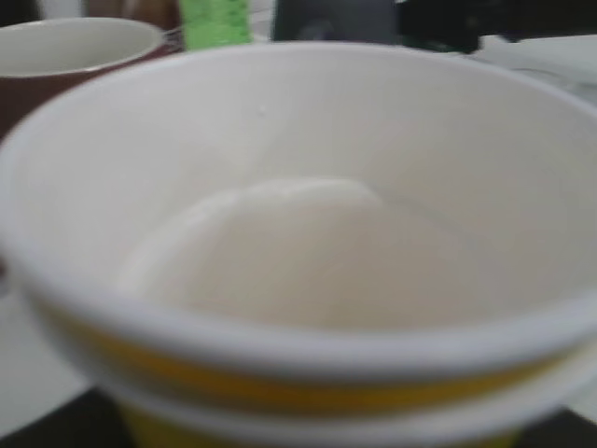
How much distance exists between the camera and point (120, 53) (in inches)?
8.34

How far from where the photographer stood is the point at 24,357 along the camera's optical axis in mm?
159

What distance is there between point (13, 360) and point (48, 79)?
0.095m

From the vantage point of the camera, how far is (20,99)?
0.504ft

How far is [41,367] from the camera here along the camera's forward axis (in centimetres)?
15.6

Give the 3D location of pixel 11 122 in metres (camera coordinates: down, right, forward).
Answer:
(-0.029, -0.097, 0.158)

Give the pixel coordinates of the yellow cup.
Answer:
(308, 253)

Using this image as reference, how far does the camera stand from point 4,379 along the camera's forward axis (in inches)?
5.97

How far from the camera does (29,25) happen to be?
20.1 cm

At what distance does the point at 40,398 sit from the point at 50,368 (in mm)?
11

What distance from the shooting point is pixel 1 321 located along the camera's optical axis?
172 mm

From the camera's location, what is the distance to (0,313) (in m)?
0.175

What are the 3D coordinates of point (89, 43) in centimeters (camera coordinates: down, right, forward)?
(-7.6, -9.6, 21.3)
